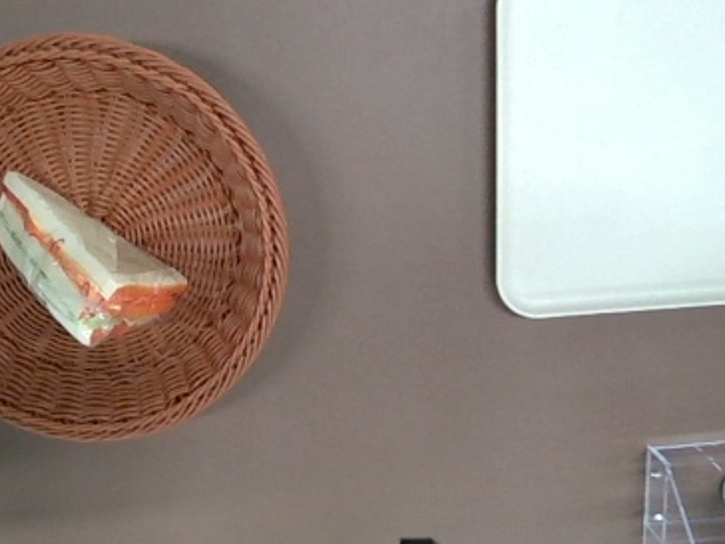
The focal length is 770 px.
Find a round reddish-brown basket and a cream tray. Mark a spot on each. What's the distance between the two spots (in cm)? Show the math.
Round reddish-brown basket: pixel (172, 122), depth ≈ 56.3 cm
Cream tray: pixel (710, 122), depth ≈ 57.1 cm
Difference across the image ≈ 39.8 cm
Depth difference = 57.1 - 56.3 = 0.8 cm
Total distance = √(difference across the image² + depth difference²) = √(39.8² + 0.8²) = 39.8 cm
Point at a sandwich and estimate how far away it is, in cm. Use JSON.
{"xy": [82, 262], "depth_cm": 49.5}
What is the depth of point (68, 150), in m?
0.566
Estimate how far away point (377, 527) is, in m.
0.669
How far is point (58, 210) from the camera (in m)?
0.526
